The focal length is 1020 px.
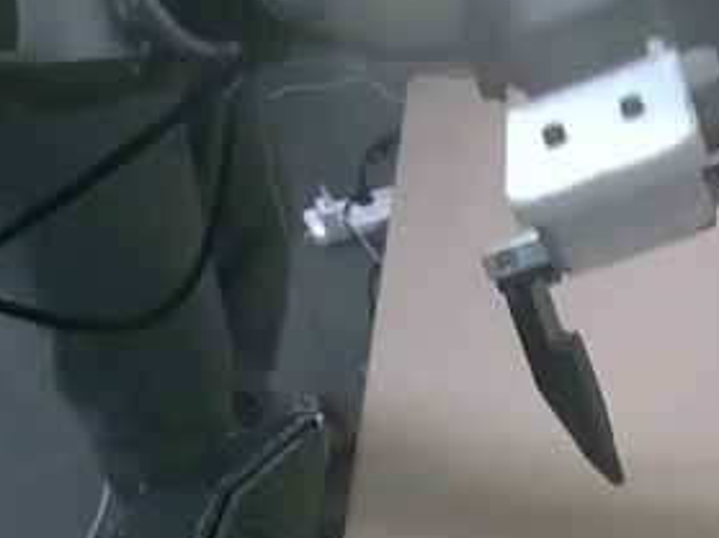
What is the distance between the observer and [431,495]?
427 mm

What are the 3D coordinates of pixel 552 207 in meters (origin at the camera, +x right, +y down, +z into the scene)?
(0.047, -0.015, 0.242)

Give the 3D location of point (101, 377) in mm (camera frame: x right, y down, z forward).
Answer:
(-253, 111, 1061)

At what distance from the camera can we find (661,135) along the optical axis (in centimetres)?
23.5

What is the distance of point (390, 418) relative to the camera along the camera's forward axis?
0.465 metres

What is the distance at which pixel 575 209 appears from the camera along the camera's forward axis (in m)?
0.242

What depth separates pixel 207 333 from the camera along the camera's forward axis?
108.4 centimetres

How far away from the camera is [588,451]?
319 mm

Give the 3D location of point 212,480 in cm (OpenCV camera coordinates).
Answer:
(-1.1, 1.7, 8.2)

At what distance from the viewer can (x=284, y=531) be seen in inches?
3.44

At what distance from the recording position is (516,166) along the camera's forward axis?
25.2 cm

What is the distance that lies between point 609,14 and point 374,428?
24.6cm

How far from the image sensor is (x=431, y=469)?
1.436 ft
